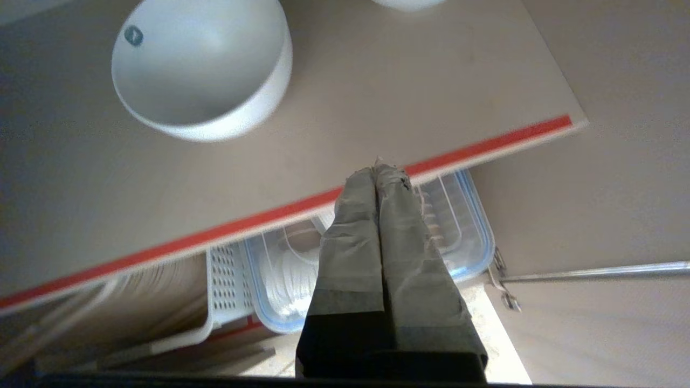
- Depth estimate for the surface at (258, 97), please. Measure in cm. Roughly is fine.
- 22 centimeters
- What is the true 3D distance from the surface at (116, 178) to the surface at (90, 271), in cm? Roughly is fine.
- 7 centimeters
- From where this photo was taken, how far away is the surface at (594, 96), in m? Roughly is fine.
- 0.21 meters
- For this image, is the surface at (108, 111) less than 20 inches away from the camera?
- yep
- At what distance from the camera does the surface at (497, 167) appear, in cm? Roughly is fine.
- 39 centimeters
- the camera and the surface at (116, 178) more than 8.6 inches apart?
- yep
